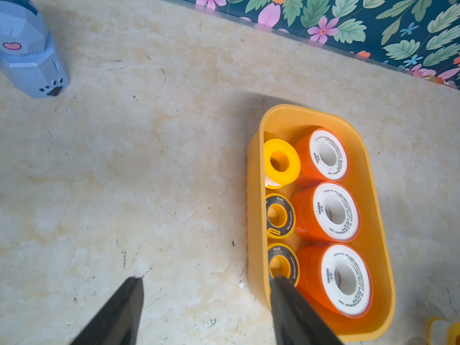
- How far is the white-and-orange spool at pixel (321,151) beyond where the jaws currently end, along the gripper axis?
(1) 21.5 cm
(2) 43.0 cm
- (1) 21.5 cm
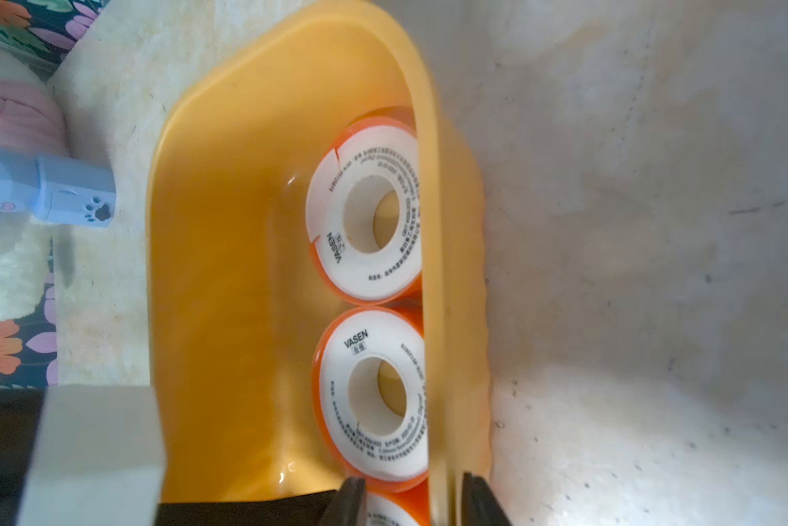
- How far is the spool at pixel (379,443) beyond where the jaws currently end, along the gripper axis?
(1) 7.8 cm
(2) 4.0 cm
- (2) 4.0 cm
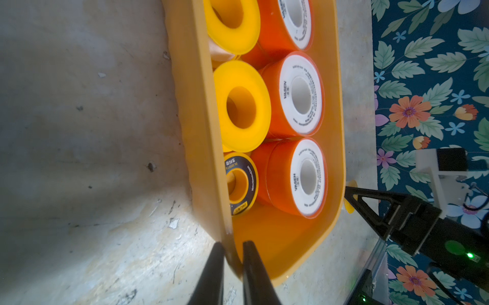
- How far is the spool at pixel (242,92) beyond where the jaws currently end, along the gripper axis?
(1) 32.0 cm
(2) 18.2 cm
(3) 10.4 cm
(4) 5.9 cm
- (4) 5.9 cm
